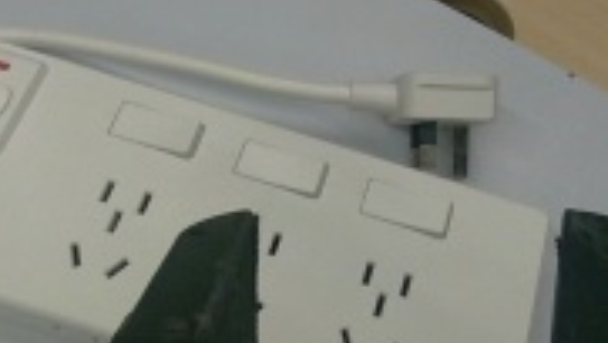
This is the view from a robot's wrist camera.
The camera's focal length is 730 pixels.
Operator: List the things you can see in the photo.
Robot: A white power strip, a white plug with a cord, two dark gripper fingers, a pale surface and a bit of brown background.
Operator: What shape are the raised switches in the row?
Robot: Rectangular
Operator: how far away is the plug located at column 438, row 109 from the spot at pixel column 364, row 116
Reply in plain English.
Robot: Measured point to point, the spot at pixel column 364, row 116 and the plug located at column 438, row 109 are 4.1 cm apart.
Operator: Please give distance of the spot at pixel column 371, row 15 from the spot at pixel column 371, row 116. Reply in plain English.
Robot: From the spot at pixel column 371, row 15 to the spot at pixel column 371, row 116 it is 5.1 cm.
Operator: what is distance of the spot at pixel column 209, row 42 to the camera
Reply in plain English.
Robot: Seen from the camera, the spot at pixel column 209, row 42 lies at a depth of 30.1 cm.
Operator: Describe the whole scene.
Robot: A white power strip with several sockets and a row of switches lies at an angle on a pale surface. A white plug with its cord rests just beyond its upper edge. Dark gripper fingers reach in from the bottom and the right, and one covers part of the sockets.
